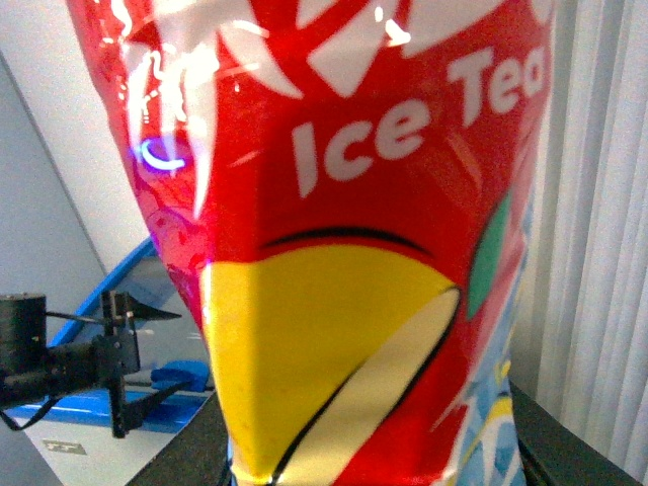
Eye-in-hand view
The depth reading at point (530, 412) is 2.8 in.
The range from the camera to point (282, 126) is 2.0 in.
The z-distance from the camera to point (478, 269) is 2.4 in.
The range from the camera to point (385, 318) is 2.3 in.
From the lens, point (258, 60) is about 2.0 in away.
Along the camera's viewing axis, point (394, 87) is 2.0 in out.
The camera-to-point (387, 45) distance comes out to 2.0 in.
